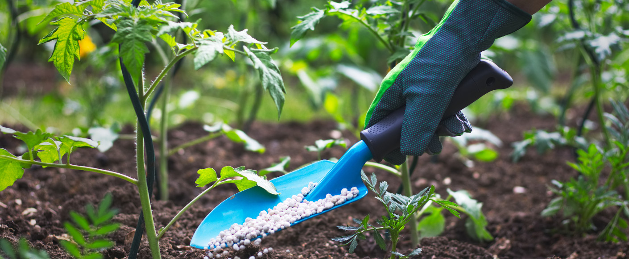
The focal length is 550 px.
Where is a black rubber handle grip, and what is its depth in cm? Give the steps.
Position in the image: (458, 101)
Edges: (366, 145), (504, 70)
Span in the image = sqrt((504 - 366)^2 + (145 - 70)^2) = 157 px
True span ≈ 13.5 cm
Distance = focal length * true span / span in the image = 550 * 13.5 / 157 = 47.3 cm
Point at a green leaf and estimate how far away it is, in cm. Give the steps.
Position in the image: (268, 74)
Edges: (256, 48), (281, 113)
Span in the image = sqrt((281 - 256)^2 + (113 - 48)^2) = 70 px
True span ≈ 5.2 cm
Distance = focal length * true span / span in the image = 550 * 5.2 / 70 = 40.9 cm
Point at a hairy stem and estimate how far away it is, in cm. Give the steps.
Position in the image: (164, 143)
Edges: (163, 200), (165, 82)
Span in the image = sqrt((165 - 163)^2 + (200 - 82)^2) = 118 px
True span ≈ 13.8 cm
Distance = focal length * true span / span in the image = 550 * 13.8 / 118 = 64.3 cm
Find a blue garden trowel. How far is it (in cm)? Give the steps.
Position in the image: (346, 165)
Edges: (190, 244), (507, 75)
Span in the image = sqrt((507 - 190)^2 + (244 - 75)^2) = 359 px
True span ≈ 32.1 cm
Distance = focal length * true span / span in the image = 550 * 32.1 / 359 = 49.2 cm
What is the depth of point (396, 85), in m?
0.479
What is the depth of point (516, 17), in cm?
46.4
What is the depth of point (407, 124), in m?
0.469
